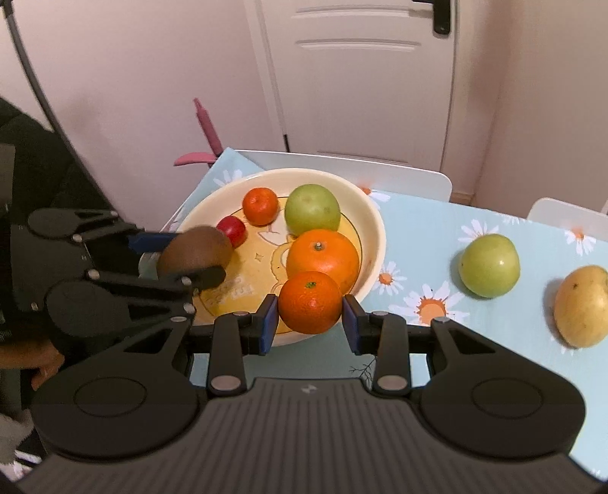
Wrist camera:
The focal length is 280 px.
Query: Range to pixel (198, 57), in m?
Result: 0.775m
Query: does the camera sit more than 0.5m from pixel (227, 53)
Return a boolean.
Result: True
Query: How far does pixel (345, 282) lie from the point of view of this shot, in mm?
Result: 206mm
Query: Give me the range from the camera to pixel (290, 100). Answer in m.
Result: 1.189m
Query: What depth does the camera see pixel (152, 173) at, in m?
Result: 0.737m
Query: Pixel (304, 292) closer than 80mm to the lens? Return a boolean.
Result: False
